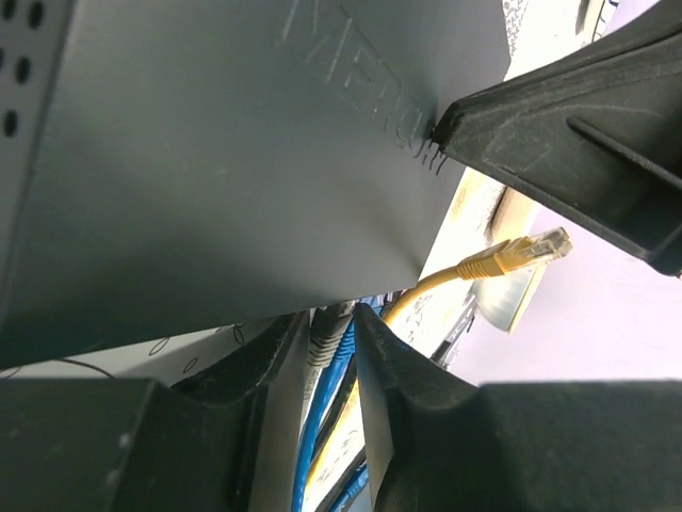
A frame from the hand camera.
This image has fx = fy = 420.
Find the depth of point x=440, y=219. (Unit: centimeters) 17.3 cm.
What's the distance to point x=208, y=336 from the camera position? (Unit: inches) 4.4 in.
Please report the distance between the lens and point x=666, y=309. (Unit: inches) 23.7 in.
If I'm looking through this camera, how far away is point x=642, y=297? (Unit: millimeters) 614 mm.
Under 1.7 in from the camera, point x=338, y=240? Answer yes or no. No.
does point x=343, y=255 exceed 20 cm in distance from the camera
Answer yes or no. No.
